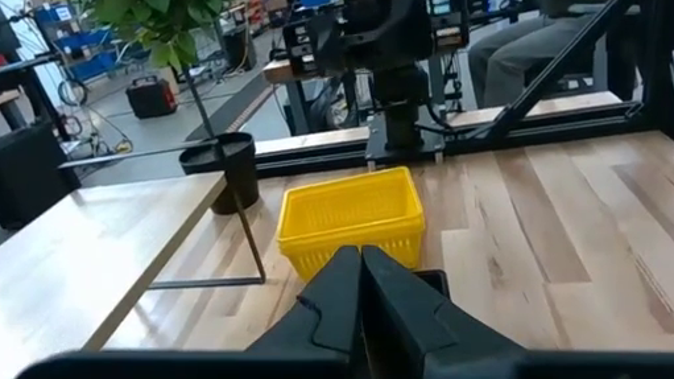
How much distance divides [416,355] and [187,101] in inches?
215.12

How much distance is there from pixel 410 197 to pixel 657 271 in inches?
9.27

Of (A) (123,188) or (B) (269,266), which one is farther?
(B) (269,266)

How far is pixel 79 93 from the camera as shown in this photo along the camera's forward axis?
178.91 inches

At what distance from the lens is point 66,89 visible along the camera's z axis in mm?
4389

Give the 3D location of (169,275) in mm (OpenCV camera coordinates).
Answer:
(-223, 114, 561)

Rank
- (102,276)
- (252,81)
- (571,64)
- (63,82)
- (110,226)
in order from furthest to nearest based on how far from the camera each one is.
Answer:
(252,81)
(63,82)
(571,64)
(110,226)
(102,276)

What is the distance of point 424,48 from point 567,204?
0.261 m

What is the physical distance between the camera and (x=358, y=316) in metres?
0.070

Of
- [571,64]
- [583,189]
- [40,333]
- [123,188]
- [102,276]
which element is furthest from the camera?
[571,64]

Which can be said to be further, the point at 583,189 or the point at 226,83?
the point at 226,83

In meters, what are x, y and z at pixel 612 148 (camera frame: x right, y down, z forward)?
(0.385, -0.057, 0.603)

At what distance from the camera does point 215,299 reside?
1.633ft

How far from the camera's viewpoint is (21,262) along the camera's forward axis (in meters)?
0.360

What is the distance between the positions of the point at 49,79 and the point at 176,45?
4543mm

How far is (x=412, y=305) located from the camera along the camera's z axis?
2.84 inches

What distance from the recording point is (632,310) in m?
0.365

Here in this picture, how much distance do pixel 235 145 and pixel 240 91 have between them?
4.497 meters

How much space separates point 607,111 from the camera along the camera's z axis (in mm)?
664

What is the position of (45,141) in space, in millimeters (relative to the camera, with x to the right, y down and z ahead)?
(-2194, -358, 3134)

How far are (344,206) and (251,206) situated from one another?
0.687 feet

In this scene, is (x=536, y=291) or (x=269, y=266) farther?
(x=269, y=266)

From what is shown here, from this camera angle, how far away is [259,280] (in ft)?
1.666
